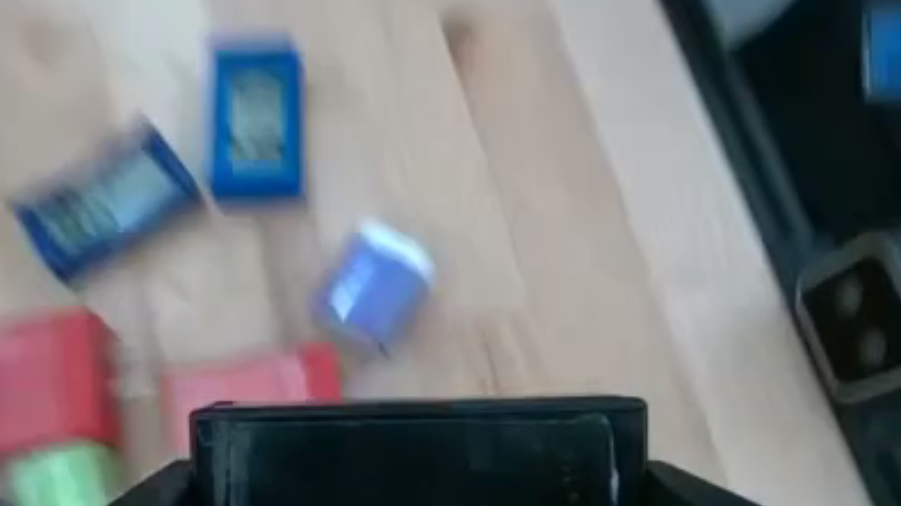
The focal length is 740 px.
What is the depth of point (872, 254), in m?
0.233
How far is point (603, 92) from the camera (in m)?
0.305
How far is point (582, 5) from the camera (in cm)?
31.9
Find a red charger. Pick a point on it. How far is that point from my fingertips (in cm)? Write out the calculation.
Where the fingertips would meet: pixel (416, 487), depth ≈ 11.0 cm
Red charger: pixel (19, 393), depth ≈ 24.1 cm
Forward = object depth − fingertip depth = 24.1 − 11.0 = 13.1 cm
Right of the fingertips ≈ -11.8 cm
Down from the fingertips ≈ -0.8 cm
Distance = √(forward² + right² + down²) = √(13.1² + (-11.8)² + (-0.8)²) = 17.6 cm
